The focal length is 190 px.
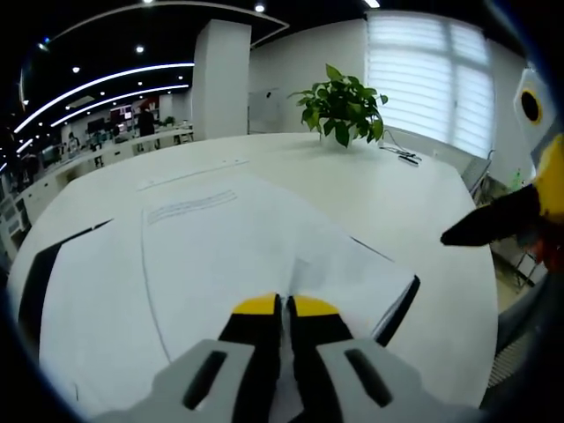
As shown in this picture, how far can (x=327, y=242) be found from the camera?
17.2 centimetres

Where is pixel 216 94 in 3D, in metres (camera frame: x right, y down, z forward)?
(-0.970, -1.667, 2.142)

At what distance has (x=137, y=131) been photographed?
2908mm

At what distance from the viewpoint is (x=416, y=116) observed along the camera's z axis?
59.61 inches

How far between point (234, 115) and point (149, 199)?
2.726m

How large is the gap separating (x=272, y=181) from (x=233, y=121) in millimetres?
2683

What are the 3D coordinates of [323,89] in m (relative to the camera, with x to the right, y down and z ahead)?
(0.166, -0.511, 0.644)

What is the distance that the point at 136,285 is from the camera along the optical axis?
0.108m

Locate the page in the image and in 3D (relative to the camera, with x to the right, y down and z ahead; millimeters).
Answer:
(265, 246), at (-17, 32, 166)

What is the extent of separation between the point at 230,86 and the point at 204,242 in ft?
9.452

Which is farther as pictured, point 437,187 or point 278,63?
point 278,63

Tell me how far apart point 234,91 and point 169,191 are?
2740 millimetres

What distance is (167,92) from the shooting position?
179.51 inches

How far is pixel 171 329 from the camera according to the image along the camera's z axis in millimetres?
84

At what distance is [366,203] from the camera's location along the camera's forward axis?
28.1cm

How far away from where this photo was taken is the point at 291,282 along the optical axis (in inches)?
5.15

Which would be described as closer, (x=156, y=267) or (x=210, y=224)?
(x=156, y=267)

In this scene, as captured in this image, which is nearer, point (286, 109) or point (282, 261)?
point (282, 261)
